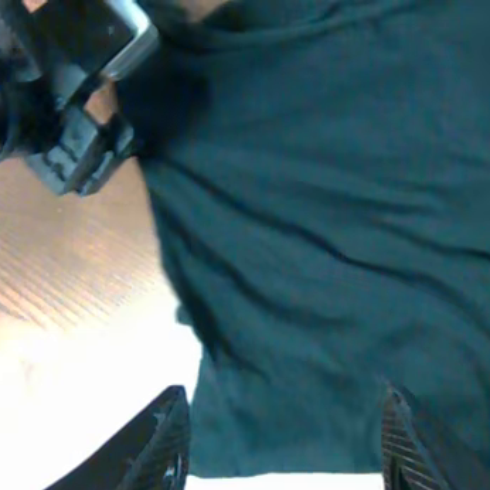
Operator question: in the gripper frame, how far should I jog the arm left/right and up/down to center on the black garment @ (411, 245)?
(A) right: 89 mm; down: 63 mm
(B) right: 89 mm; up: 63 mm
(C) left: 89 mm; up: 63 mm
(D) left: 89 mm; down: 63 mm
A
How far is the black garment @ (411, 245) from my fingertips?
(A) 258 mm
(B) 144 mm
A
